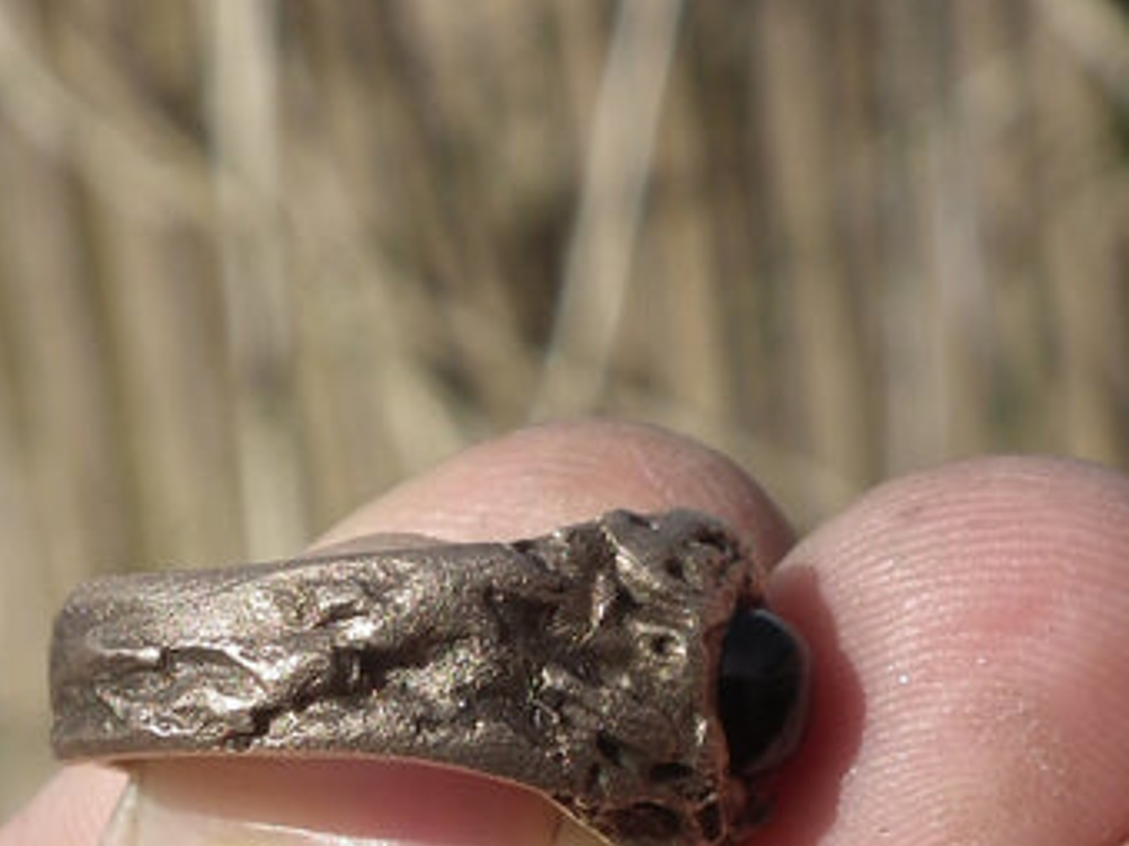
### Range to the ring at (464, 671) (cm)? Reply in plain English.
About 12.0cm.

### Please report the distance between the lens and the black onyx stone. Answer in cm. Reply in plain English.
The camera is 12.5cm from the black onyx stone.

### Determine whether the surface at (970, 521) is located at a distance greater than 26cm from the camera. (yes/no)
No

### Depth estimate for the surface at (587, 687), please. Answer in cm. Reply in plain English.
About 12.1cm.

### Depth to the surface at (1100, 684), please. Answer in cm. Reply in plain English.
12.7cm.

### Has the surface at (384, 704) got more than 7cm of space between it and the camera? (yes/no)
Yes

